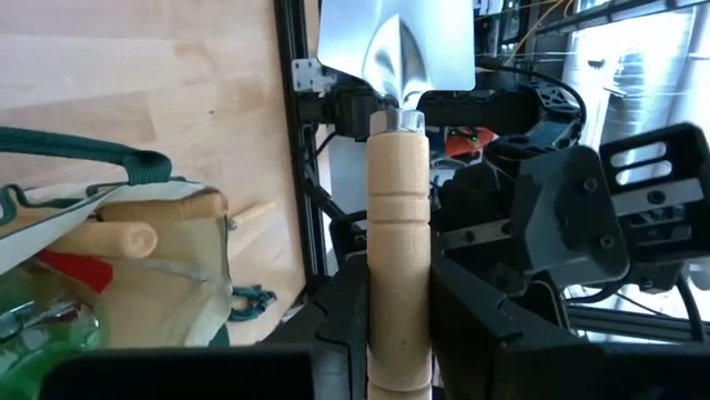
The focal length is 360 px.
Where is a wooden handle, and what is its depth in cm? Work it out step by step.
Pixel: (397, 149)
Opposite edges: (367, 254), (429, 254)
Span in the image = 429 - 367 = 62 px
Physical span ≈ 1.7 cm
Depth = focal length * physical span / span in the image = 360 * 1.7 / 62 = 9.9 cm
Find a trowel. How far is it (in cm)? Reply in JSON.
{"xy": [395, 42], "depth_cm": 9.4}
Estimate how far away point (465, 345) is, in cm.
7.0
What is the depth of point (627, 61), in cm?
319.4
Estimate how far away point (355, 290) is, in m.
0.080
